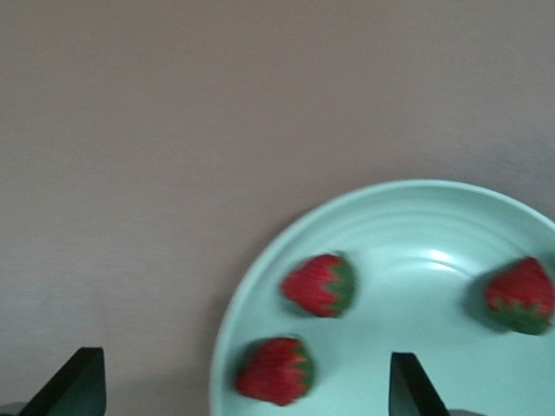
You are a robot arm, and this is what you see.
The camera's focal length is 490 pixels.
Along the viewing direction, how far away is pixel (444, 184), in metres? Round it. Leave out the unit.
0.23
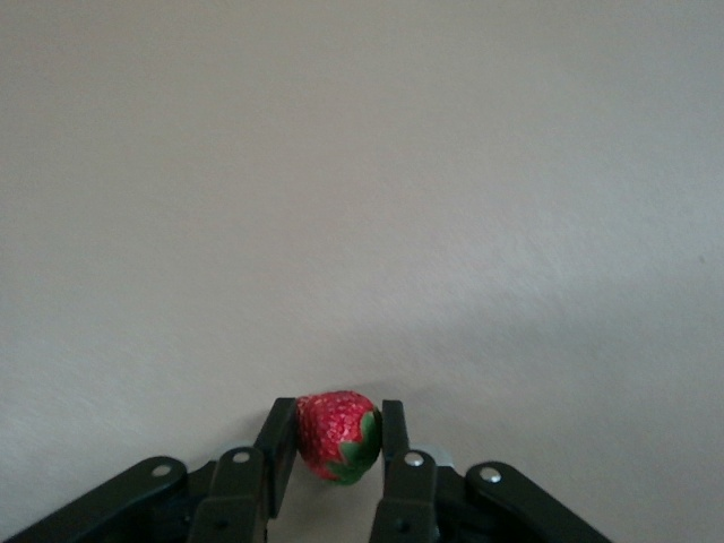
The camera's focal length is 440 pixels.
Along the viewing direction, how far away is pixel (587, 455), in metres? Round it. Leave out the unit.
0.19
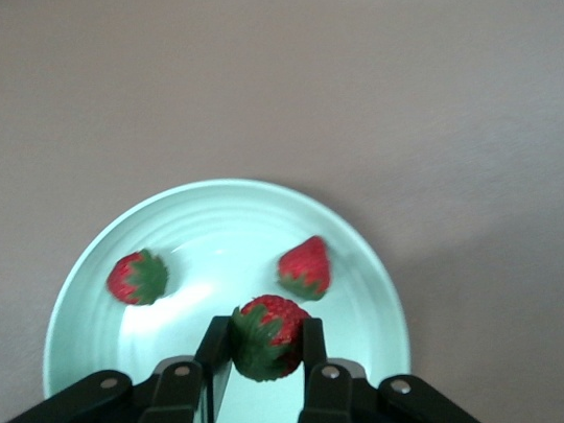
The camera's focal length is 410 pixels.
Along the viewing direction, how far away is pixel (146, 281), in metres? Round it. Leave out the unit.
0.22
